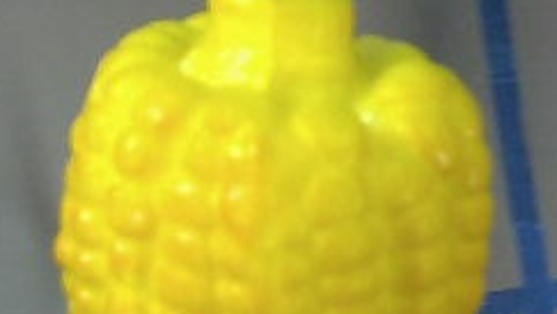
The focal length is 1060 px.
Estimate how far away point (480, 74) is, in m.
0.360
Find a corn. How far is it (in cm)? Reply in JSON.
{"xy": [276, 212], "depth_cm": 11.0}
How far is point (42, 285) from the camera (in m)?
0.361
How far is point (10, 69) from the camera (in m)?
0.355
